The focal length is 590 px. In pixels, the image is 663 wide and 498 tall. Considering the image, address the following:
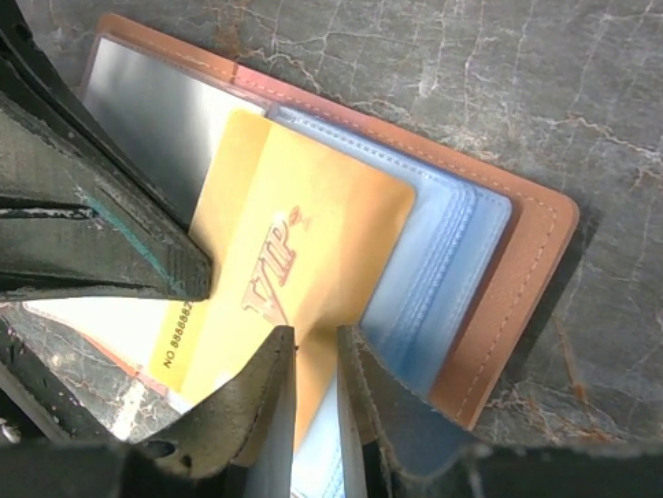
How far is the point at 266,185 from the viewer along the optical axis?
157mm

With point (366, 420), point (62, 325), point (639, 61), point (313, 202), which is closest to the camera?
point (366, 420)

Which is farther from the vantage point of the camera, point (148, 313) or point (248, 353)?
point (148, 313)

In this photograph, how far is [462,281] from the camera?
135 millimetres

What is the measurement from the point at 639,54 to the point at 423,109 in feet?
0.160

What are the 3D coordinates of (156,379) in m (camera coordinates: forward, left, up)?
(0.174, 0.052, -0.039)

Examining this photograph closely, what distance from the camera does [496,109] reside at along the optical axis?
14.3 cm

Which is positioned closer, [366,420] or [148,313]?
[366,420]

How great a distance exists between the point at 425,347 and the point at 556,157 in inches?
2.09

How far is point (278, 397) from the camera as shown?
0.097 metres

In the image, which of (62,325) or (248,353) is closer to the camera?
(248,353)

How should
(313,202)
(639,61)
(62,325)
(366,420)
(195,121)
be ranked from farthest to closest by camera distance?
(62,325) > (195,121) > (313,202) > (639,61) > (366,420)

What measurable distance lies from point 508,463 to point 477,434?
12.0 cm

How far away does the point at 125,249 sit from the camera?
15.6 cm

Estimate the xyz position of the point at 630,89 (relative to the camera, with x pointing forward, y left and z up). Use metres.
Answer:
(0.130, -0.065, 0.034)

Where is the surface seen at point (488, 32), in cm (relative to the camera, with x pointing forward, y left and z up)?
(14.4, -3.8, 5.2)

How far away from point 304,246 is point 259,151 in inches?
1.11

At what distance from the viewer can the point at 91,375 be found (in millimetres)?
207

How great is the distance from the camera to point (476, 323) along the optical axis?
0.444ft

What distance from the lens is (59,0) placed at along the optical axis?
0.700 ft

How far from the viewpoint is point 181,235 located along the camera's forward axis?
0.521 feet

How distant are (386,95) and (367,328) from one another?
0.199 ft

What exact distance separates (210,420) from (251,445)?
0.013 m
